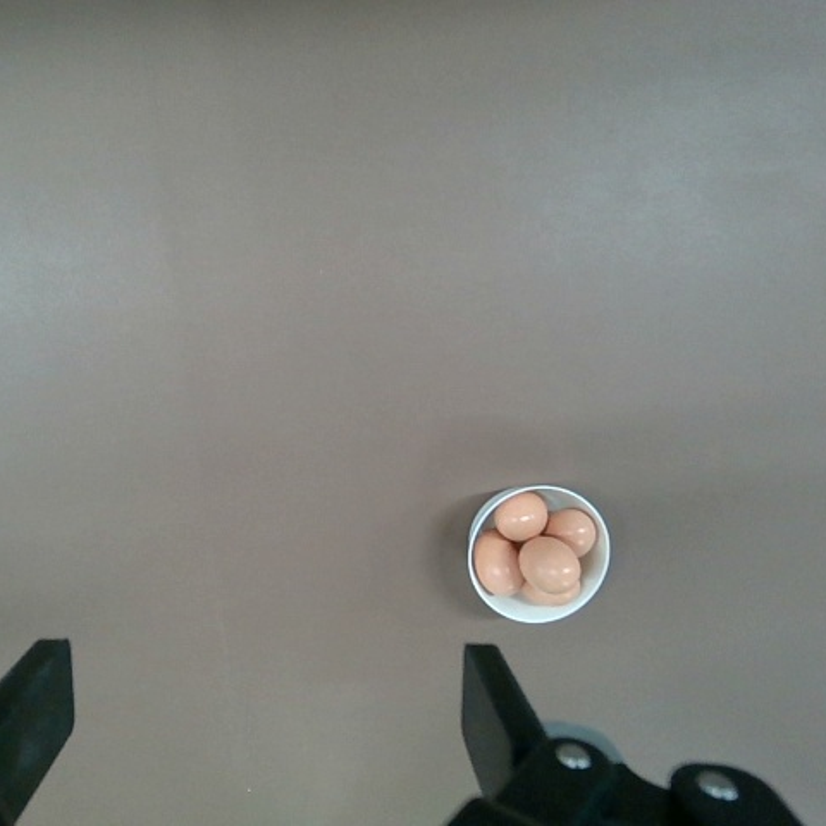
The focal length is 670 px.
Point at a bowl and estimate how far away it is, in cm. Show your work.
Location: (513, 606)
Opposite edges: (539, 486), (539, 622)
Size in pixels = 622 - 486 = 136 px
Physical size ≈ 11.5 cm
Distance = focal length · physical size / size in pixels = 670 · 11.5 / 136 = 56.7 cm
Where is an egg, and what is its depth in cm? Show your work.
Location: (494, 554)
Opposite edges: (489, 530), (503, 595)
Size in pixels = √((503 - 489)² + (595 - 530)²) = 66 px
Physical size ≈ 5.5 cm
Distance = focal length · physical size / size in pixels = 670 · 5.5 / 66 = 55.8 cm
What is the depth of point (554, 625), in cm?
60.6
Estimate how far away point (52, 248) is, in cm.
55.4
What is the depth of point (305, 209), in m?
0.55
